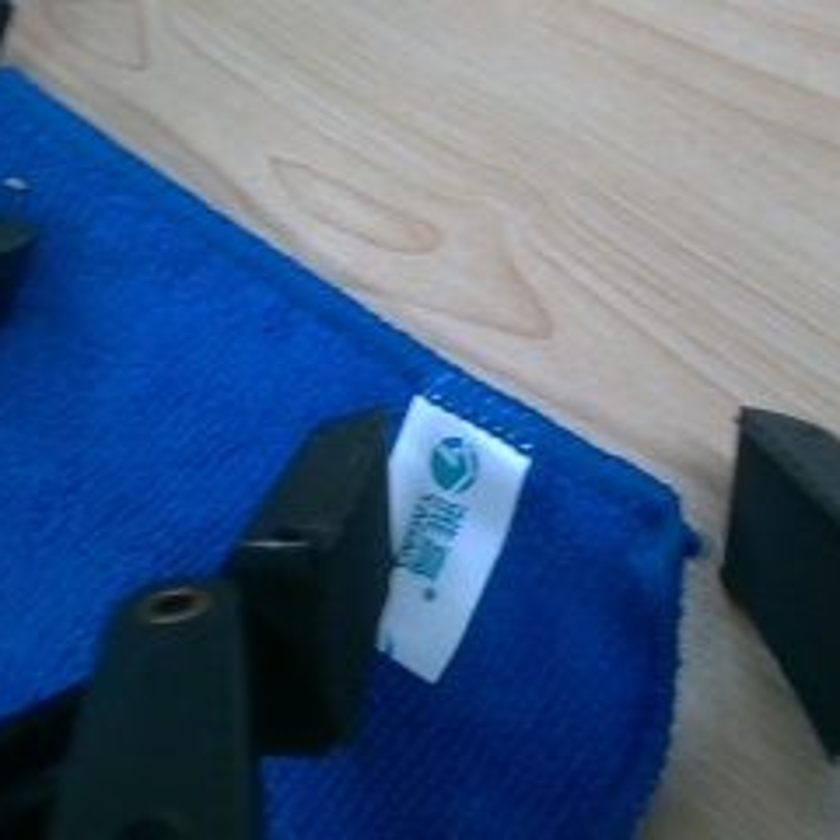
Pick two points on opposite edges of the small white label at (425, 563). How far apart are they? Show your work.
Actual size ≈ 2.8 cm
Edge pixels: (395, 655), (472, 425)
Apparent size = √((472 - 395)² + (655 - 425)²) = 243 px
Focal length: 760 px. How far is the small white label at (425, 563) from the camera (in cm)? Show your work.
Distance from the camera = focal length × actual size / apparent size = 760 × 2.8 / 243 = 8.8 cm
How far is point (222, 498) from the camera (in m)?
0.094
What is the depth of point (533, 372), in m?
0.121
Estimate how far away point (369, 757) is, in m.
0.082
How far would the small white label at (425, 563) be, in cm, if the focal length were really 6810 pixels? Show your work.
Distance from the camera = focal length × actual size / apparent size = 6810 × 2.8 / 243 = 78.5 cm
